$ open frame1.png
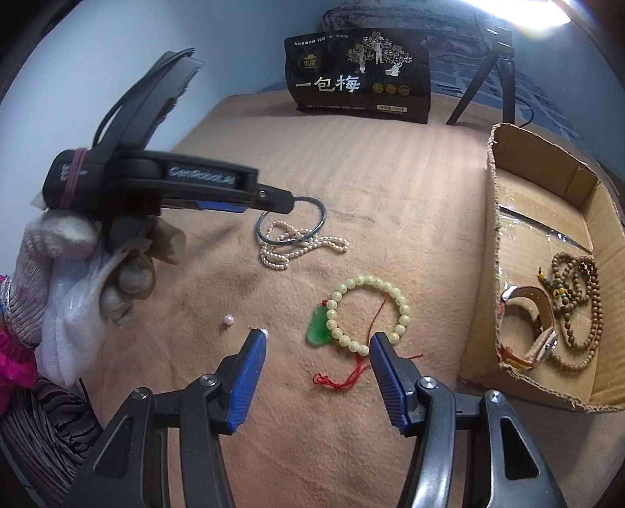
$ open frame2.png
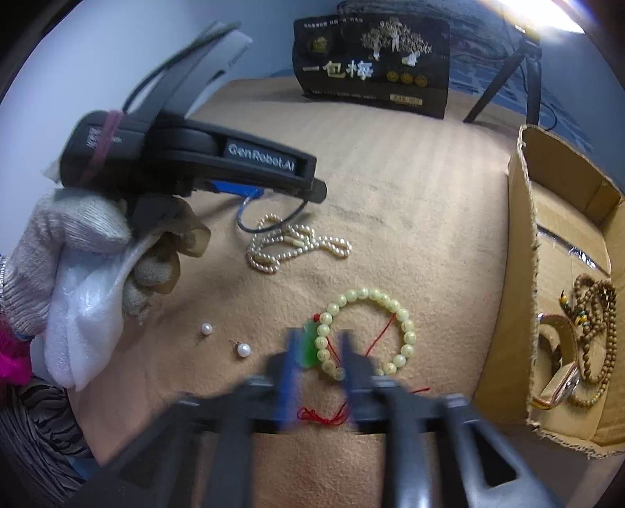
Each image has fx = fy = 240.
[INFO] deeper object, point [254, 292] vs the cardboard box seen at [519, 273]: point [254, 292]
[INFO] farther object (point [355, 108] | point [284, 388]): point [355, 108]
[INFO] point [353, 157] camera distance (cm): 22.5
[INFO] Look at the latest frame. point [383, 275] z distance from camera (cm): 15.7
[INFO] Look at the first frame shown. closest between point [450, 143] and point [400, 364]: point [400, 364]
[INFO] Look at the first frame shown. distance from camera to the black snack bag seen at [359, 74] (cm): 27.0
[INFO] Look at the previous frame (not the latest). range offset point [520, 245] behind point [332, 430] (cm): 2.3
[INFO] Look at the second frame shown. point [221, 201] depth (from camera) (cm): 22.9
